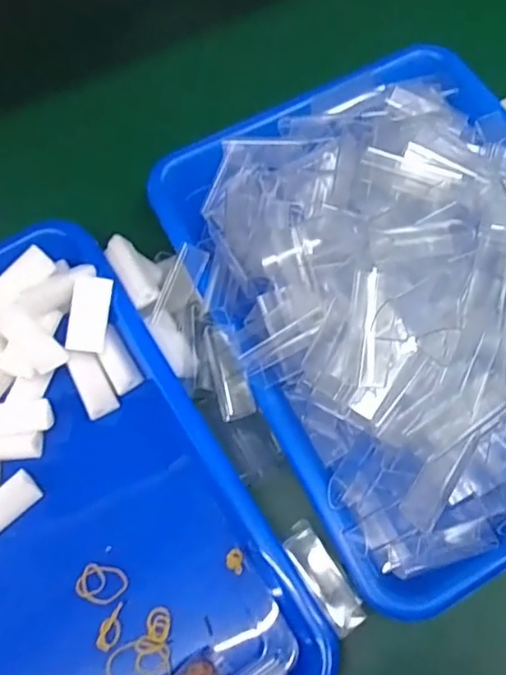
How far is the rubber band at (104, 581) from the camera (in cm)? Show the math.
Endpoints: (74, 584), (129, 584)
True size ≈ 3.0 cm
Size in the image = 129 - 74 = 55 px
Focal length ≈ 590 px
Depth = focal length * true size / size in the image = 590 * 3.0 / 55 = 32.2 cm
